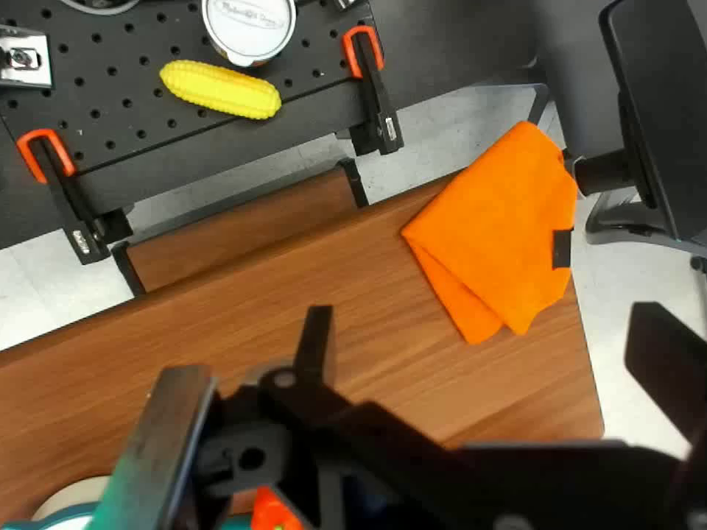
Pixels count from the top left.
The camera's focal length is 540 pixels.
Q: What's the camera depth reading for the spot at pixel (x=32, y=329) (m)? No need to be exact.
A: That's 1.15m.
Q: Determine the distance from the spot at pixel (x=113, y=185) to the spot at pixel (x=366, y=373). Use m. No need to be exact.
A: 0.27m
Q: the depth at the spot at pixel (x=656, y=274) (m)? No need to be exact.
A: Around 1.54m.
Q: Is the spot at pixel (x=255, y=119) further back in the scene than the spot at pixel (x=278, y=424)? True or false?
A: true
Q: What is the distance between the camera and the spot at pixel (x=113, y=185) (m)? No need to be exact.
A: Around 0.46m.
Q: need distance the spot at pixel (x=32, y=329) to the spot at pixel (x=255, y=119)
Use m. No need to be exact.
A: Straight line: 0.92m.
